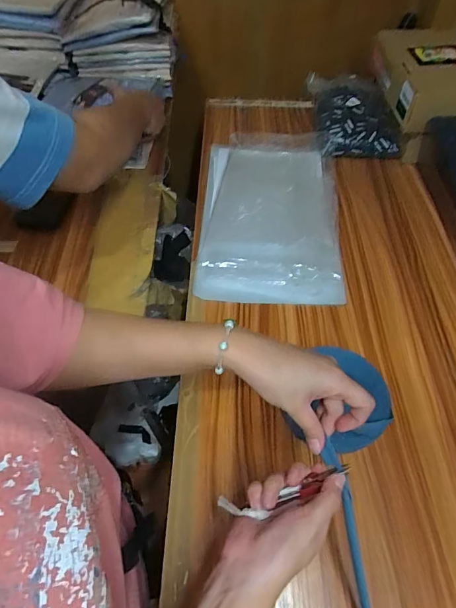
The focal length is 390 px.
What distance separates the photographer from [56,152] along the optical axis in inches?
17.73

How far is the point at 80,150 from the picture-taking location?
0.49 meters

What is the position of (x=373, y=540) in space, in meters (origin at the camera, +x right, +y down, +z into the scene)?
(0.159, 0.258, 0.431)

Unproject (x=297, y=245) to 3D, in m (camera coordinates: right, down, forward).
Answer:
(0.112, -0.095, 0.639)

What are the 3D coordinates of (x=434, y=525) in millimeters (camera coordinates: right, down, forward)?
(232, 250, 444)

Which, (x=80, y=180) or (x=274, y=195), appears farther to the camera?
(x=274, y=195)

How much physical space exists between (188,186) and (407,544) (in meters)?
0.97

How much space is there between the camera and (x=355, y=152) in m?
0.79

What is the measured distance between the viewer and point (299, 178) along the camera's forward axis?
29.45 inches

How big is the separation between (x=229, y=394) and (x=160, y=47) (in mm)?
799

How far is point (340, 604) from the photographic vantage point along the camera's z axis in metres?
0.39

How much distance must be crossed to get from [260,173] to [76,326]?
53.5 centimetres

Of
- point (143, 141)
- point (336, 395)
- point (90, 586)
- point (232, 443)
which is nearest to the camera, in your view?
point (90, 586)

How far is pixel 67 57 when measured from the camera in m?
0.89

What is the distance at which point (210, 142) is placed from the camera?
89.2cm

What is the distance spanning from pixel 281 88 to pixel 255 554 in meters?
1.56

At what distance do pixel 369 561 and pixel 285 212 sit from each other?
50.5 centimetres

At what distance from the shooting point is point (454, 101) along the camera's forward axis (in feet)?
2.35

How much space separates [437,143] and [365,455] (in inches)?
22.52

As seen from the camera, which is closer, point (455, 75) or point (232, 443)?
point (232, 443)

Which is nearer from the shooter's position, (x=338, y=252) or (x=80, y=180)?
(x=80, y=180)

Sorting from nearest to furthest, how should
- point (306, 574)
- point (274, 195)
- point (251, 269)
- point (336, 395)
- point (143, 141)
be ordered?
point (336, 395)
point (306, 574)
point (251, 269)
point (274, 195)
point (143, 141)

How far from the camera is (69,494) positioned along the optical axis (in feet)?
0.70
